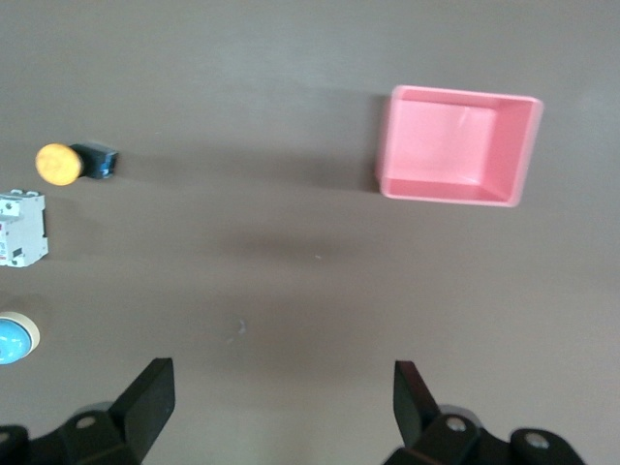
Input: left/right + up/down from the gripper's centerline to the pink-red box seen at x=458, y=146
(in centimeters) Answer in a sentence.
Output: To aim the arm at the pink-red box seen at x=458, y=146, jog it 18.7 centimeters to the right and 13.0 centimeters up.
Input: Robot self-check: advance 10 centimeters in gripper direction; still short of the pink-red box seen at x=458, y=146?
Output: Yes.
